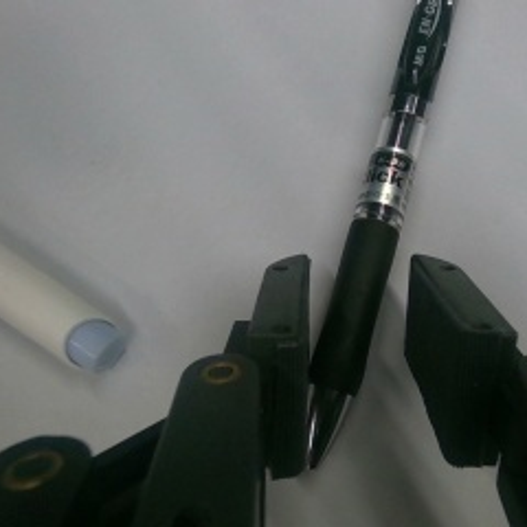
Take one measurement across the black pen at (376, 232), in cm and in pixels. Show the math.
Physical size ≈ 1.0 cm
Opposite edges: (353, 226), (395, 237)
Size in the image = √((395 − 353)² + (237 − 226)²) = 43 px
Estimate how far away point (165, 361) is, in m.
0.11
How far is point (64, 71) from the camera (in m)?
0.14
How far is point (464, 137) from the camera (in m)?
0.13
